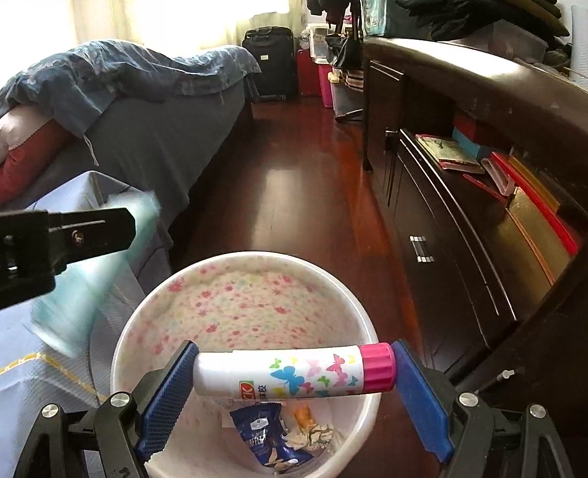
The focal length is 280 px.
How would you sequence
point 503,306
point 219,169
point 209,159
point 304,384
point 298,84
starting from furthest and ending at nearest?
point 298,84 → point 219,169 → point 209,159 → point 503,306 → point 304,384

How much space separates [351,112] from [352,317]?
5.791ft

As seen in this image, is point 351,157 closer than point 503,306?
No

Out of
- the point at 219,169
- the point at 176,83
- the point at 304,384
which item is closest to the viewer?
the point at 304,384

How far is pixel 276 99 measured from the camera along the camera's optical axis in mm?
2327

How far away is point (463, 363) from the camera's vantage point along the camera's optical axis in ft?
1.17

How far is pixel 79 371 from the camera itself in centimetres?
13.2

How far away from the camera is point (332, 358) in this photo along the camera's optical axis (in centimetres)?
10.3

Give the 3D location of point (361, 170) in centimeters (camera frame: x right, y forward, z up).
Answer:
(32.3, 125.9, 33.3)

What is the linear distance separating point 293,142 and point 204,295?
4.717 ft

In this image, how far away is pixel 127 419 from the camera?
0.180ft

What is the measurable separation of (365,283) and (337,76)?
57.28 inches

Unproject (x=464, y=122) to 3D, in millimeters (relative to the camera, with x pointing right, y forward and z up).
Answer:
(427, 550, 307)

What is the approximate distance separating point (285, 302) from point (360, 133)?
1589 mm

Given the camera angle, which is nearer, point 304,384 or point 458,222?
point 304,384

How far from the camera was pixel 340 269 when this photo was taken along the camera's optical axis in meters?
0.82

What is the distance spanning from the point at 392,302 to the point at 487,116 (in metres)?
0.55

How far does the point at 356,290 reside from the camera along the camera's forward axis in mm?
756

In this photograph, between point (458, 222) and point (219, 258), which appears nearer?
point (219, 258)

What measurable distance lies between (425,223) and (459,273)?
18.5 centimetres

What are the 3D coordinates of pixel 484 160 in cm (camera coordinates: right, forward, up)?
(44.4, 51.1, 19.7)

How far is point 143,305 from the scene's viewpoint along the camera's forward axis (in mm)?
222

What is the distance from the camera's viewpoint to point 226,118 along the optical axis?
4.104ft
